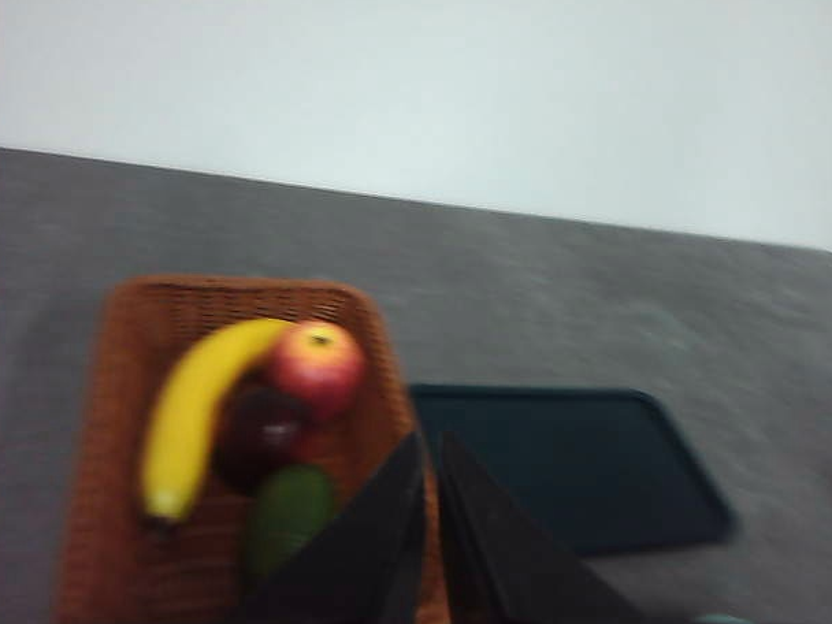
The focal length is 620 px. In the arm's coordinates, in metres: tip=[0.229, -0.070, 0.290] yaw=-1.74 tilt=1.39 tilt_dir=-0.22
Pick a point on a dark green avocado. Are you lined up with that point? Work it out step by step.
Dark green avocado: at (288, 519)
Going straight down, the gripper lands: below the picture
Error right in the picture: about -0.032 m
Error up in the picture: about 0.139 m
Picture right, in the arm's axes = (cos(yaw), sin(yaw)) = (cos(-1.74), sin(-1.74)) = (-0.168, -0.986)
Picture up, in the arm's axes = (-sin(yaw), cos(yaw)) = (0.986, -0.168)
Move = error right * picture right + error up * picture up = -0.032 * (-0.168, -0.986) + 0.139 * (0.986, -0.168) = (0.142, 0.008) m
Goal = tip + move = (0.229, -0.070) + (0.142, 0.008) = (0.371, -0.062) m
Distance to move = sqrt(0.142^2 + 0.008^2) = 0.142 m
Lined up (within 0.02 m)? 0.142 >= 0.02, so no
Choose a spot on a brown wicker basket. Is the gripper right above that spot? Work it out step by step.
Brown wicker basket: at (114, 381)
Going straight down, the gripper lands: below the picture
Error right in the picture: about -0.154 m
Error up in the picture: about 0.213 m
Picture right, in the arm's axes = (cos(yaw), sin(yaw)) = (cos(-1.74), sin(-1.74)) = (-0.168, -0.986)
Picture up, in the arm's axes = (-sin(yaw), cos(yaw)) = (0.986, -0.168)
Move = error right * picture right + error up * picture up = -0.154 * (-0.168, -0.986) + 0.213 * (0.986, -0.168) = (0.236, 0.116) m
Goal = tip + move = (0.229, -0.070) + (0.236, 0.116) = (0.465, 0.046) m
Distance to move = sqrt(0.236^2 + 0.116^2) = 0.263 m
Lined up (within 0.02 m)? 0.263 >= 0.02, so no
